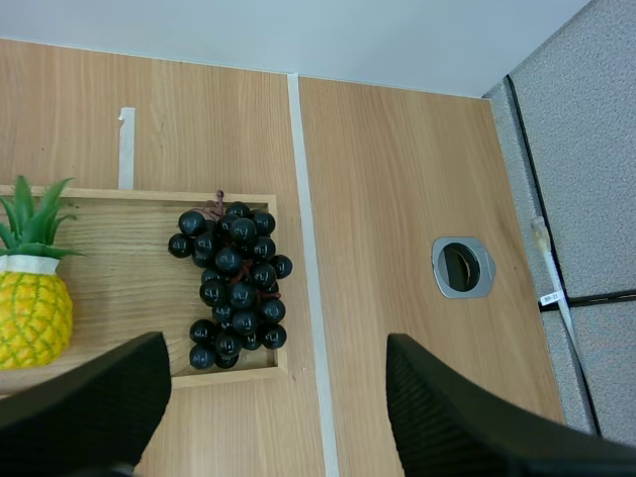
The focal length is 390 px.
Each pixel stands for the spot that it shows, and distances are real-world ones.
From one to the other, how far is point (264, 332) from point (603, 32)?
1.378ft

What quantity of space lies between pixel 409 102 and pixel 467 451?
468mm

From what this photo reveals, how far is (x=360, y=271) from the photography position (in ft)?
1.303

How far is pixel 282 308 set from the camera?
30.6cm

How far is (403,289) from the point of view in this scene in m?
0.407

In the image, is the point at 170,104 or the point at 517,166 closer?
the point at 170,104

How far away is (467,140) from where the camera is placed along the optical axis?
1.606ft

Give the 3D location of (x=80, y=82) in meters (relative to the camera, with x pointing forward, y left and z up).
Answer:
(0.365, 0.221, 0.146)

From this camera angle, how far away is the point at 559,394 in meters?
0.431

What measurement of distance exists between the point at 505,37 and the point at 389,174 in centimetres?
18.7

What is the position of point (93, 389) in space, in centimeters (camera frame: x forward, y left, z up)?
(8.0, 4.6, -3.1)

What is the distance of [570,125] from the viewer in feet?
1.339

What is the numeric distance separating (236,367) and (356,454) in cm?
13.6

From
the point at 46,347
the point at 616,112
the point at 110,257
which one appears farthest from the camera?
the point at 616,112

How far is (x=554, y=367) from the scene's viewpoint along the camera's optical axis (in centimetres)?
43.7

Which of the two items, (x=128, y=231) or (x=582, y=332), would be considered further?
(x=582, y=332)

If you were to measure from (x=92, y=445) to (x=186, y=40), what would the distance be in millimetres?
387

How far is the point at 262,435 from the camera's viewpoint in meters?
0.328

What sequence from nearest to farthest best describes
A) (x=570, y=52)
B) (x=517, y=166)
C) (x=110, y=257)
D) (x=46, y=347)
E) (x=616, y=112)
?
(x=46, y=347), (x=110, y=257), (x=616, y=112), (x=570, y=52), (x=517, y=166)

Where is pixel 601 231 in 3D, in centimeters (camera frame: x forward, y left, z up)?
(38.4, -28.2, 0.7)

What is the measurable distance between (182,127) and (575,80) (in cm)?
40.2

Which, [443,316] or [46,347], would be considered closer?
[46,347]

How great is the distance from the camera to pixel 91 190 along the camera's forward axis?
1.044 feet
